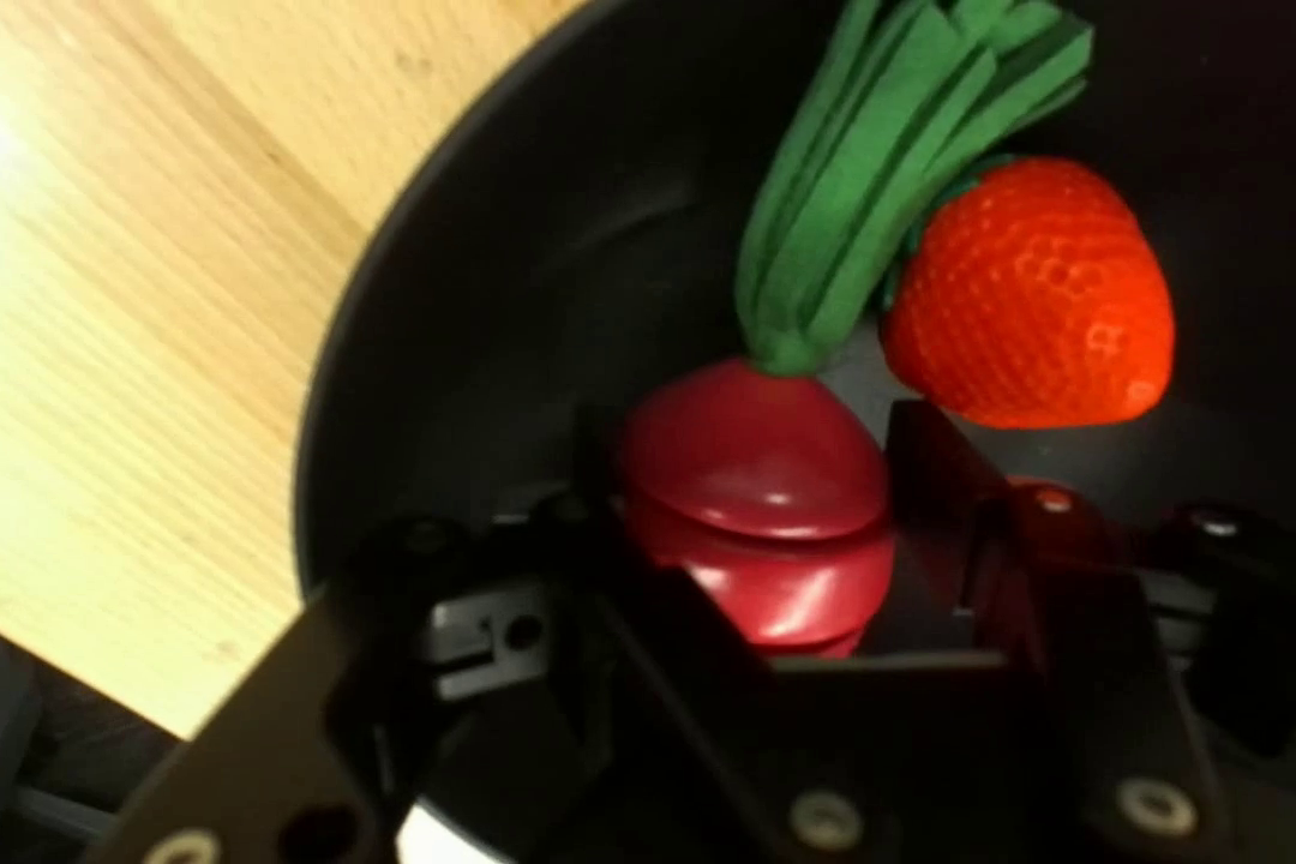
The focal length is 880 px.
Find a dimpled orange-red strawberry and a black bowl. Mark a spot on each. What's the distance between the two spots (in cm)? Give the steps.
Dimpled orange-red strawberry: at (1026, 331), depth ≈ 13.8 cm
Black bowl: at (535, 301), depth ≈ 15.0 cm
Gap in the image plane ≈ 7.8 cm
Depth gap = 15.0 - 13.8 = 1.2 cm
Distance = √(gap in the image plane² + depth gap²) = √(7.8² + 1.2²) = 7.9 cm
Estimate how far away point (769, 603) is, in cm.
13.5
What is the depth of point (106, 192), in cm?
15.1
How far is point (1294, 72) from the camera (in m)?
0.124
